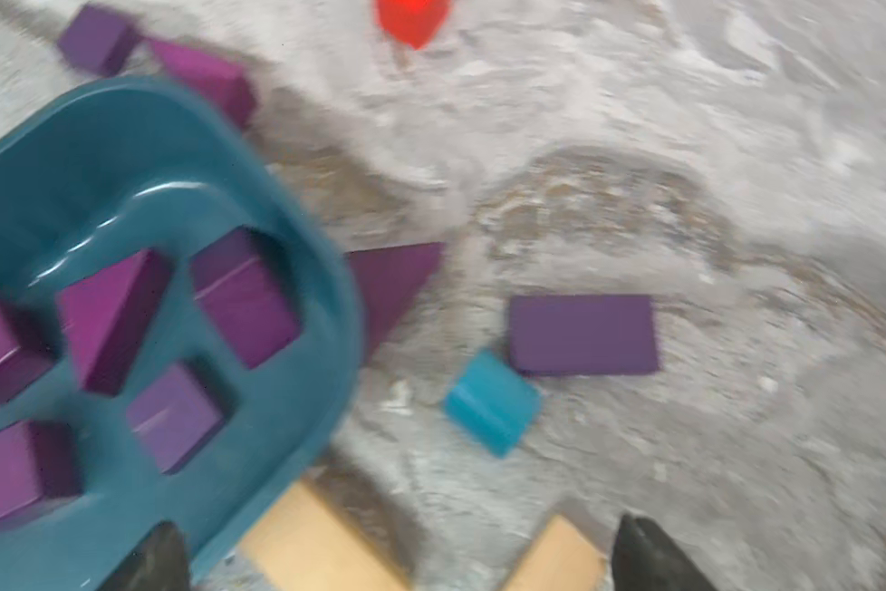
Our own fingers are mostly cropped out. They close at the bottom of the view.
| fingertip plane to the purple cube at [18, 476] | 3.9 inches |
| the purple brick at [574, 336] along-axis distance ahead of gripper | 5.6 inches |
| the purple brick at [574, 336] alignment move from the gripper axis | right 2.6 inches / down 2.7 inches |
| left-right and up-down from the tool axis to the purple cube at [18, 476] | left 5.8 inches / down 3.8 inches |
